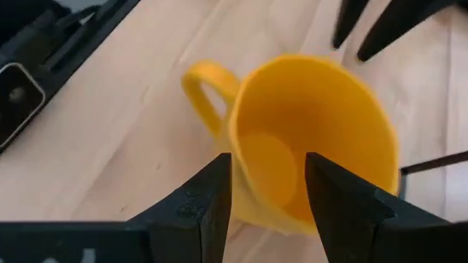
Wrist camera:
Horizontally, the mug at (303, 109) is offset from the gripper to the right.
The forward offset of the mug at (303, 109) from the gripper's fingertips along the gripper's axis is 0.07 m.
